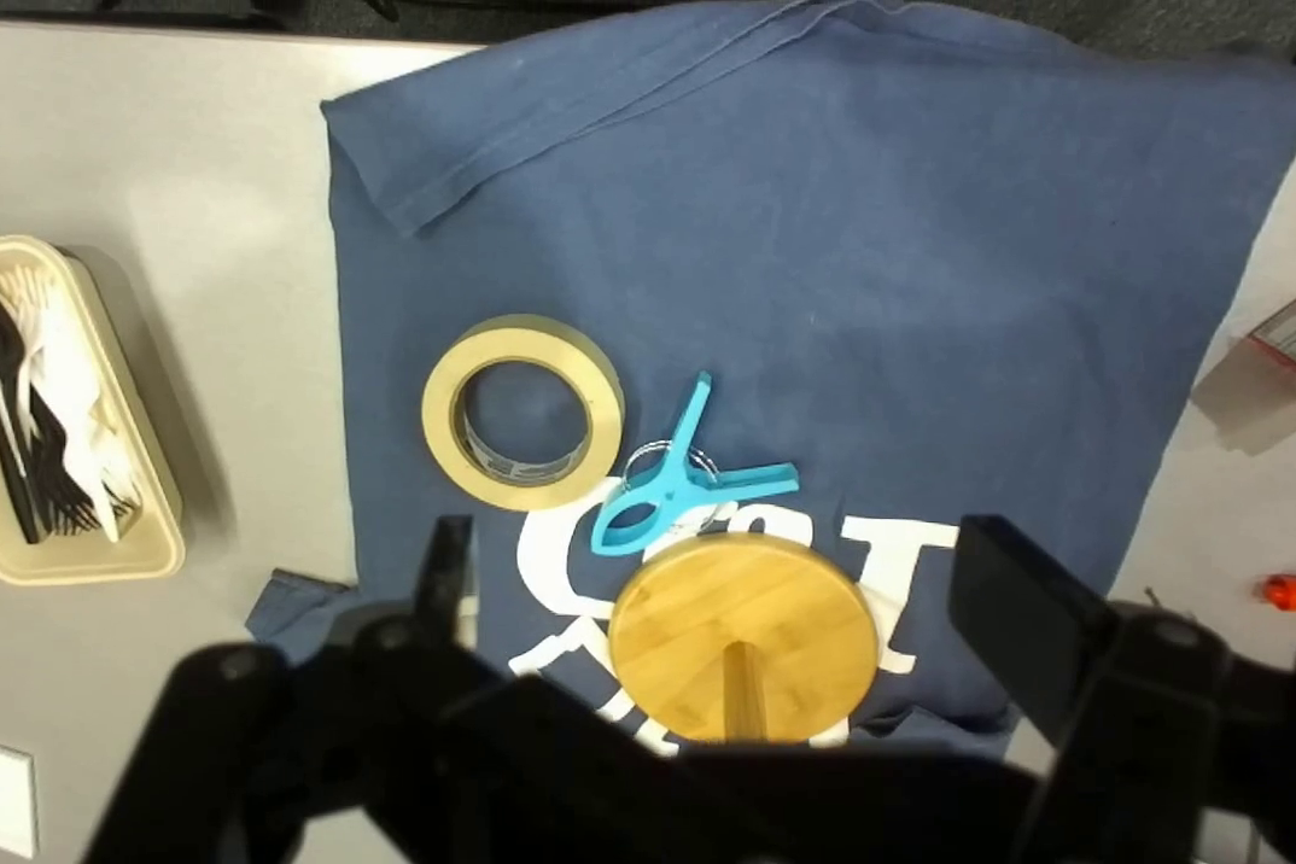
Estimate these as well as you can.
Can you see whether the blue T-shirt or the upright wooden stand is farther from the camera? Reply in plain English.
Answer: Between the blue T-shirt and the upright wooden stand, the one lying at greater depth is the upright wooden stand.
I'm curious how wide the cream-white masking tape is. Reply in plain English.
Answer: Edge to edge, the cream-white masking tape spans 11.5 cm.
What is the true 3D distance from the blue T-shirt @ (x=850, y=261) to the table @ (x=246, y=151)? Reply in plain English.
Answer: The blue T-shirt and the table are 31.9 cm apart.
